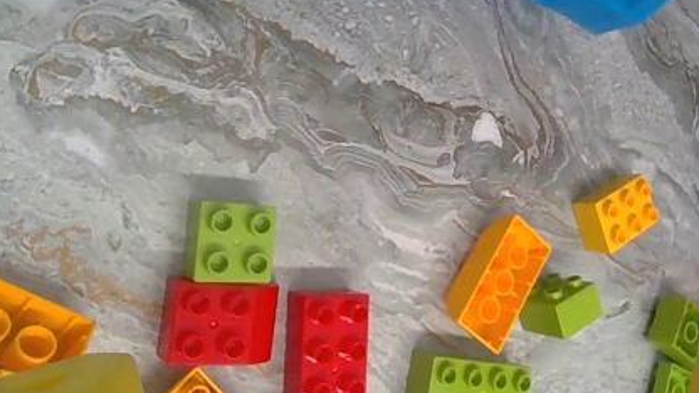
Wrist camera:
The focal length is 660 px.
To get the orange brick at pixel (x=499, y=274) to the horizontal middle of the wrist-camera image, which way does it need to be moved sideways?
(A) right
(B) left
B
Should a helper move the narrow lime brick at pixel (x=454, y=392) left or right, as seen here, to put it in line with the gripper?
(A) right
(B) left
B
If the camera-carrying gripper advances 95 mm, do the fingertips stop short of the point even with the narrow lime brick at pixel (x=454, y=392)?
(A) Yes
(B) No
A
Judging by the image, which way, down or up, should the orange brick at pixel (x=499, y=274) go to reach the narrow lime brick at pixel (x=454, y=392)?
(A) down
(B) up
A
